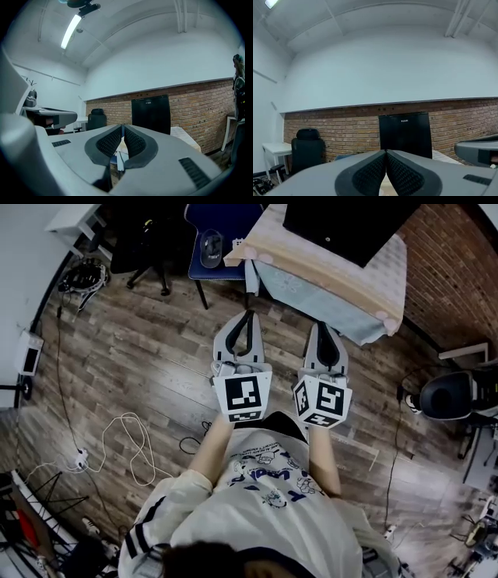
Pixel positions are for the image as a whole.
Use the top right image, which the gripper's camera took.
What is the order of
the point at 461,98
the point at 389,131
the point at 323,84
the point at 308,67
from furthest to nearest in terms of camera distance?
the point at 308,67
the point at 323,84
the point at 461,98
the point at 389,131

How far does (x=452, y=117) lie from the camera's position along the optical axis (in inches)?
38.18

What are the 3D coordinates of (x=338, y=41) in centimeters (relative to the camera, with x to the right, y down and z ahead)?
(-82.9, -126.3, 172.8)

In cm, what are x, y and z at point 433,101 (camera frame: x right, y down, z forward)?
(83.1, 4.2, 110.4)

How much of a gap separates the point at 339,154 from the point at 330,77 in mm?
1247

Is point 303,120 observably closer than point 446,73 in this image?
No

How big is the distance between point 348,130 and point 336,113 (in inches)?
13.28

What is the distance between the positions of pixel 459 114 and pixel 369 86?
1.418m

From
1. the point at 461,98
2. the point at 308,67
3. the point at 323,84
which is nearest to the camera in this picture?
the point at 461,98

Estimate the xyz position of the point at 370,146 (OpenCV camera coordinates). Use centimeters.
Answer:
(-8.0, 65.0, 107.9)

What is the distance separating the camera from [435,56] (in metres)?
1.191

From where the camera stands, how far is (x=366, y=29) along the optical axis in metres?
1.700

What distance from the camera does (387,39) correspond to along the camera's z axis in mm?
1468

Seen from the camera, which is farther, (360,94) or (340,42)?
(340,42)

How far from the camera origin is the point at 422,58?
47.85 inches

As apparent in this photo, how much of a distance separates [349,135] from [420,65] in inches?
58.30

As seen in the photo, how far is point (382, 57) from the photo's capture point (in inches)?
52.69

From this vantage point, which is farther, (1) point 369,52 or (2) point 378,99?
(1) point 369,52

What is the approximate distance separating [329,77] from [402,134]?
1.426 m

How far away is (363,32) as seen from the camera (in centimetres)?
166.9

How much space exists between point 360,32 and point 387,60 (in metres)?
1.065

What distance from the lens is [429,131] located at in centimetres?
58.7

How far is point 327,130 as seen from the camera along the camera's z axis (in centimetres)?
127.3
